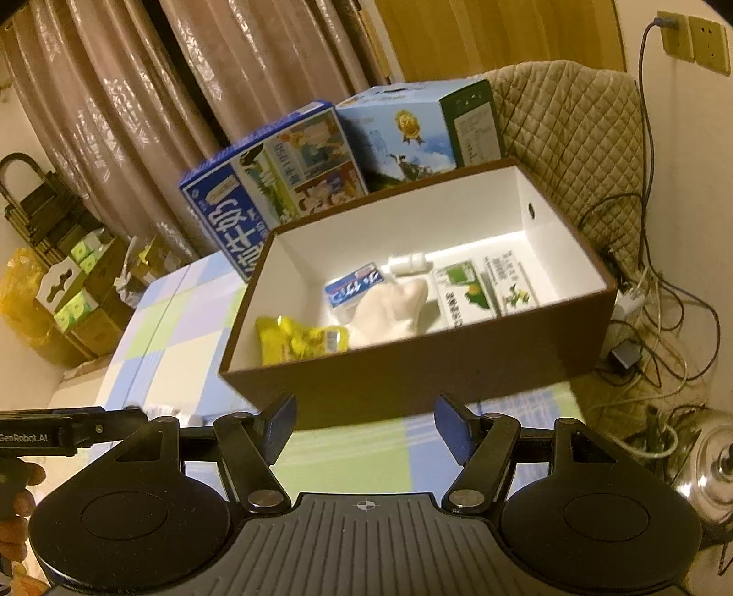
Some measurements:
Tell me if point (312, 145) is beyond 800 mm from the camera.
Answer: no
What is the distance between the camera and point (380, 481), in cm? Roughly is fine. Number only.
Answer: 29
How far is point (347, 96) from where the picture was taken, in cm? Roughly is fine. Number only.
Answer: 116
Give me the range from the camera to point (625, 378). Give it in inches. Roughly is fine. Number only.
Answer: 21
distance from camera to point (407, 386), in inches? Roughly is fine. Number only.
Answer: 11
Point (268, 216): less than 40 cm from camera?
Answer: no
